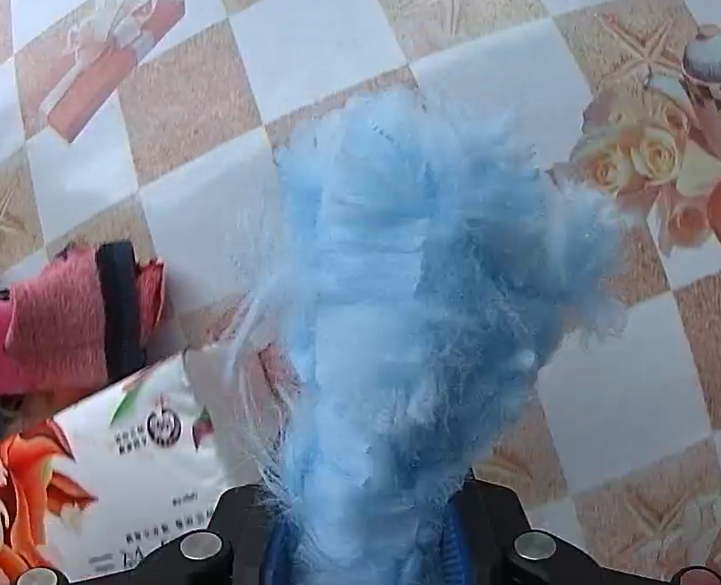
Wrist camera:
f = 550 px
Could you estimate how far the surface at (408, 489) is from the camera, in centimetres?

9 cm

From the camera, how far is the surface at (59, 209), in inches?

10 in

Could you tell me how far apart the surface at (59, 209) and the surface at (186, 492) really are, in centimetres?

17 cm

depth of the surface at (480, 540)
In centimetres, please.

8 cm

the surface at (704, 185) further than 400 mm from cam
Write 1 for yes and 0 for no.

0

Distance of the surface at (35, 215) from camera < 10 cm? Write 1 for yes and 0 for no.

0

